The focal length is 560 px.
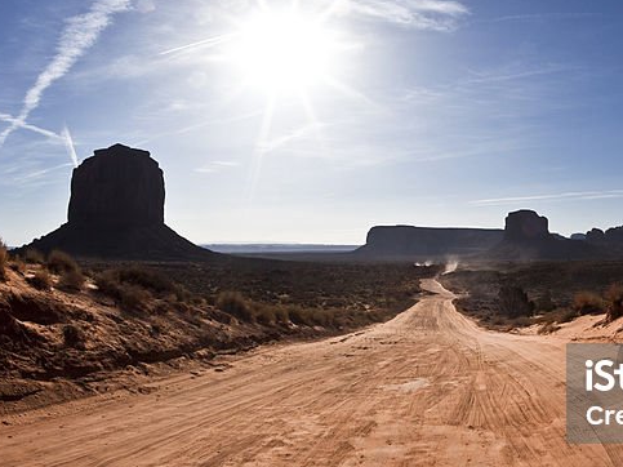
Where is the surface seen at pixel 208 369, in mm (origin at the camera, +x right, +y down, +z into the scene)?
(-1968, 2877, 12429)

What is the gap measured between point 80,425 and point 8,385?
186cm

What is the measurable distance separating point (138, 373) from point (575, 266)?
6620 cm

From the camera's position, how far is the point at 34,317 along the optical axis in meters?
11.6

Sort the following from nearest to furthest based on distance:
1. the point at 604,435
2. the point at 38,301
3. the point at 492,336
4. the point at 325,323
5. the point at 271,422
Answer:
the point at 604,435, the point at 271,422, the point at 38,301, the point at 492,336, the point at 325,323

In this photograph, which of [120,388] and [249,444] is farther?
[120,388]

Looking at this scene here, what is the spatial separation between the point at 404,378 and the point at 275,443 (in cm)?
430

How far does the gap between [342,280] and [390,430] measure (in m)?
50.2

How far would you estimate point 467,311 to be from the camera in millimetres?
35134

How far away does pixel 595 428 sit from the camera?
6350mm

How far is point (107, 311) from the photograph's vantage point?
526 inches

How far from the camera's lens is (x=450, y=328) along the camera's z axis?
74.0 ft

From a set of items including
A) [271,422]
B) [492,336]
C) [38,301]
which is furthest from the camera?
[492,336]

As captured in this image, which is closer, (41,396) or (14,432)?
(14,432)

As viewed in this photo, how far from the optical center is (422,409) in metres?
8.00

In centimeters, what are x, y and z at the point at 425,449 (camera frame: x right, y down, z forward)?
(132, 246, 617)

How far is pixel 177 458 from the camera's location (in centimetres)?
645

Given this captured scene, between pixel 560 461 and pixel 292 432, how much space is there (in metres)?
3.31

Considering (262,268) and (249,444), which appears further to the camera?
(262,268)

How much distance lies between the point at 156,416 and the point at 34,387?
2292mm

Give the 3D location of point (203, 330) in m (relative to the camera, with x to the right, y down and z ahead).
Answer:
(-2.52, 2.52, 15.16)

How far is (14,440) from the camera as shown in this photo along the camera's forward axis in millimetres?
7611

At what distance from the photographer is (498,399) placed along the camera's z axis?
27.1ft
